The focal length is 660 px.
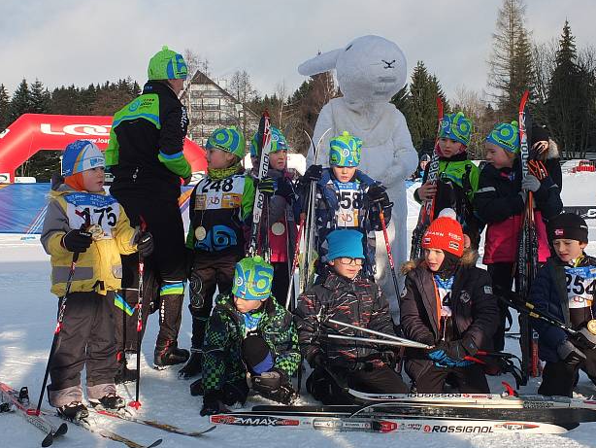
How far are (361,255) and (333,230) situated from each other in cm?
47

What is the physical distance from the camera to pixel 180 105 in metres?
4.87

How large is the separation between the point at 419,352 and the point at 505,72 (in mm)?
51817

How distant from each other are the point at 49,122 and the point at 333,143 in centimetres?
2067

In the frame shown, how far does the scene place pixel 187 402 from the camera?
4082 mm

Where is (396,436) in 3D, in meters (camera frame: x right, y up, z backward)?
(0.50, -1.08, -3.38)

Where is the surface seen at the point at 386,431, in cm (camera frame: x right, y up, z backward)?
(46, -107, -344)

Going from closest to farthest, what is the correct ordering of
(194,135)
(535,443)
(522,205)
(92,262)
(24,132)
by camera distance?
(535,443) < (92,262) < (522,205) < (24,132) < (194,135)

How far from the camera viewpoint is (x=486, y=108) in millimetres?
54980

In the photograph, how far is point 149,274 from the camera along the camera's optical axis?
4.89 meters

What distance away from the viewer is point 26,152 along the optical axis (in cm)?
2292

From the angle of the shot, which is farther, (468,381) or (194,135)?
(194,135)

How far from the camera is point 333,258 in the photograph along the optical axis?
433 centimetres

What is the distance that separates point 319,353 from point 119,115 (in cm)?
221

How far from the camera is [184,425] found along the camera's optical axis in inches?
143

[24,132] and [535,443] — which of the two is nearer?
[535,443]

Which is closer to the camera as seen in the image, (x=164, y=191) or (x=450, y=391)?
(x=450, y=391)

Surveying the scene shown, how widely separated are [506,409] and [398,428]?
60 cm

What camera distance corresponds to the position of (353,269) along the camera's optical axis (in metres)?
4.31

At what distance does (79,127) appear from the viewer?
23307 mm

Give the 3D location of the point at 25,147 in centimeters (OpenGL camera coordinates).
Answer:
(-935, 264, -2295)

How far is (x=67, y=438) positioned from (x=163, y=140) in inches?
84.0

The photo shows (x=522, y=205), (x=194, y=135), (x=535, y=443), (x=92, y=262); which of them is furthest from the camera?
(x=194, y=135)
